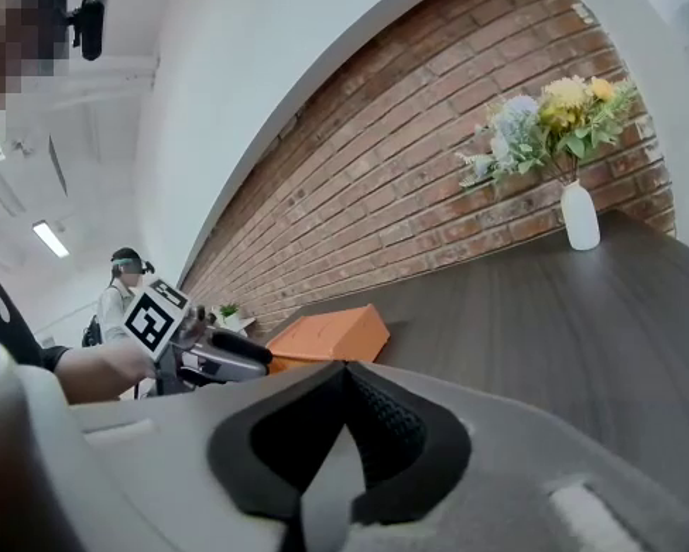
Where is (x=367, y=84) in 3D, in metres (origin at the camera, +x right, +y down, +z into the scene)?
(0.065, -0.541, 0.470)

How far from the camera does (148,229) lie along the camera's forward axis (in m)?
2.32

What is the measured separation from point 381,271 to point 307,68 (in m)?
0.66

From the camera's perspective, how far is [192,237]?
1.29 metres

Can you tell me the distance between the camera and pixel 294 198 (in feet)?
2.64

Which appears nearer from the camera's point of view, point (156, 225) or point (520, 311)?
point (520, 311)

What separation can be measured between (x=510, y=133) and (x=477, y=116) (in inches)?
8.71

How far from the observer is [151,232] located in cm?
225.0

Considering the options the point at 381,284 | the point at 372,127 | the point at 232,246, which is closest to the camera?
the point at 372,127

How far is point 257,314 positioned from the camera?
145.1 centimetres

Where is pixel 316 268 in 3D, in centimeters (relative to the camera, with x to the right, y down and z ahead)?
(-11.7, -3.0, 90.4)

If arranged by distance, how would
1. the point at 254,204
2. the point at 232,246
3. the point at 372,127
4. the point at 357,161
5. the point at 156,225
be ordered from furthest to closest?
the point at 156,225 → the point at 232,246 → the point at 254,204 → the point at 357,161 → the point at 372,127

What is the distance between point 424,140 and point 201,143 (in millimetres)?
1018

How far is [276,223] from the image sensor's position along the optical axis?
0.93 metres

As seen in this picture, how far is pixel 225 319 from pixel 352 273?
117.8cm

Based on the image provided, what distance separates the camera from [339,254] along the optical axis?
800 mm

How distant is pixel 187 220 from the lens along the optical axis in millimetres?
1258

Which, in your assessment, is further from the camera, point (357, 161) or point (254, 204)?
point (254, 204)

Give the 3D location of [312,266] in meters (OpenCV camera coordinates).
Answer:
(-0.136, -0.042, 0.911)

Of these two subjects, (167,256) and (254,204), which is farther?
(167,256)

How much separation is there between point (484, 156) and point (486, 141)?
0.396ft

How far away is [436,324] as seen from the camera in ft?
1.22

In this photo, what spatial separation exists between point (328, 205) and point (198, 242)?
1.15 metres
